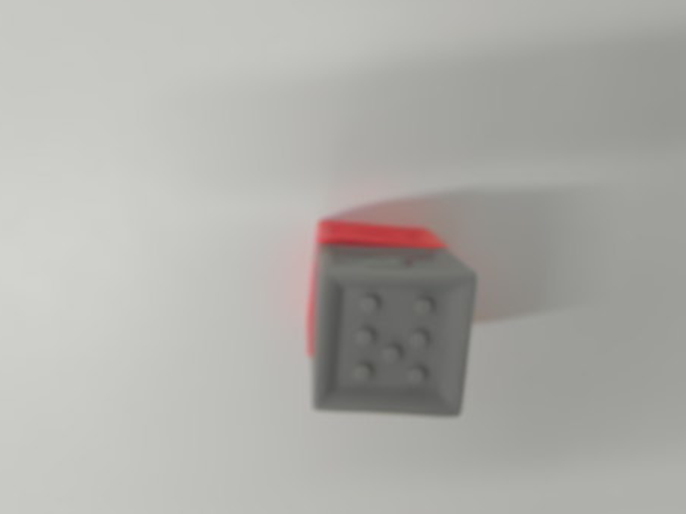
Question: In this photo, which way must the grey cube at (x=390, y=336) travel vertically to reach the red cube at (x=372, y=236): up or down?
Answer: up

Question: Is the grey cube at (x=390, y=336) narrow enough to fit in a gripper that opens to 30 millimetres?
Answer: no

